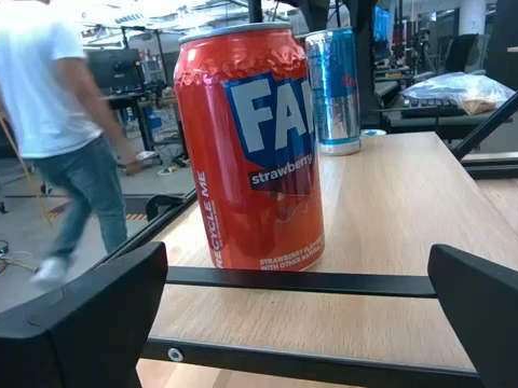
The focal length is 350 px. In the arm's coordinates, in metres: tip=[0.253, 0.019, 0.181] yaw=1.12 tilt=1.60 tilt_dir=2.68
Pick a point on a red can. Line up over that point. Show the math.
Red can: at (247, 151)
Where the gripper would land: (311, 383)
Offset right in the image ≈ -0.017 m
Offset up in the image ≈ 0.055 m
Image right, in the arm's axes = (cos(yaw), sin(yaw)) = (cos(1.12), sin(1.12)) = (0.436, 0.900)
Image up, in the arm's axes = (-sin(yaw), cos(yaw)) = (-0.900, 0.436)
Move = offset right × image right + offset up × image up = -0.017 × (0.436, 0.900) + 0.055 × (-0.900, 0.436) = (-0.057, 0.009) m
Goal = tip + move = (0.253, 0.019) + (-0.057, 0.009) = (0.196, 0.028) m
Distance to move = √((-0.057)² + 0.009²) = 0.058 m
Already lined up (within 0.02 m)? 0.058 ≥ 0.02, so no
